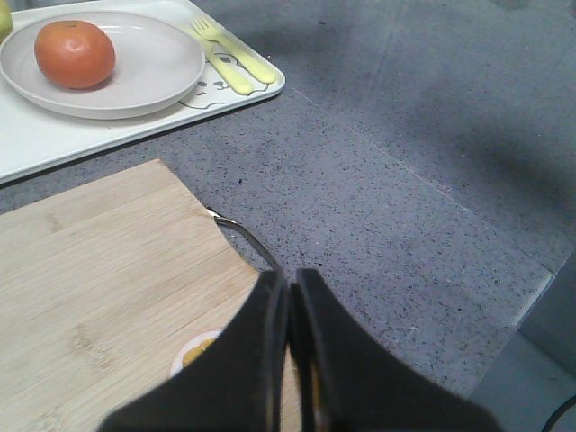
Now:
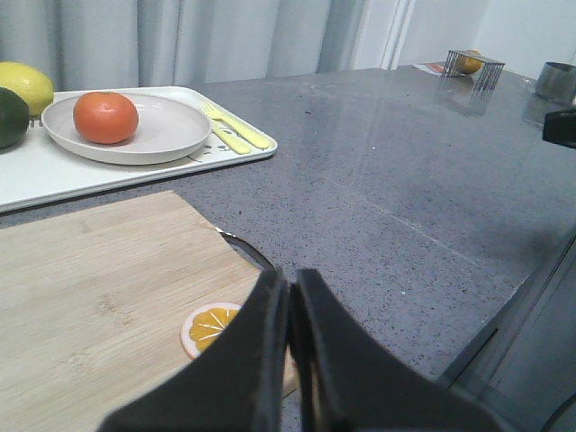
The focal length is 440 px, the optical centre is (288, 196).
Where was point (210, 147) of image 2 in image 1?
[204, 84]
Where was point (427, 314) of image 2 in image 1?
[454, 318]
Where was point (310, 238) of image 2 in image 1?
[321, 216]
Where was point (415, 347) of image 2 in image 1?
[438, 366]
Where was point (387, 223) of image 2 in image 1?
[411, 188]
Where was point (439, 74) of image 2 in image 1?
out of view
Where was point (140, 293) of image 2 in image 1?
[121, 320]
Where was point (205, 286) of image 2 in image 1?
[198, 304]
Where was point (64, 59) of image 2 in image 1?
out of view
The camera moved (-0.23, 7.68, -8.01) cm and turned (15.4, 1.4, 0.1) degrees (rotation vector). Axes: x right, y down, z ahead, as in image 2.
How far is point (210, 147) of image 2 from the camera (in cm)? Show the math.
Match in image 1: (204, 84)
Lens distortion: small
With the camera's turn undone = (204, 84) rotated by (-15.4, -1.4, -0.1) degrees = (195, 205)
Disparity in y = 205 - 147 = 58 px
Pixels from centre = 205 - 196 = 9 px
Depth = (focal length * move down - pixels from centre * move ahead) / disparity = (440 * 7.68 - 9 * (-8.01)) / 58 = (3379.2 - (-72.09)) / 58 = 3451.29 / 58 = 59.5 cm
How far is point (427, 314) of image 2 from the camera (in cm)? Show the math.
Match in image 1: (454, 318)
Lens distortion: small
With the camera's turn undone = (454, 318) rotated by (-15.4, -1.4, -0.1) degrees = (461, 457)
Disparity in y = 457 - 314 = 143 px
Pixels from centre = 457 - 196 = 261 px
Depth = (focal length * move down - pixels from centre * move ahead) / disparity = (440 * 7.68 - 261 * (-8.01)) / 143 = (3379.2 - (-2090.61)) / 143 = 5469.81 / 143 = 38.3 cm
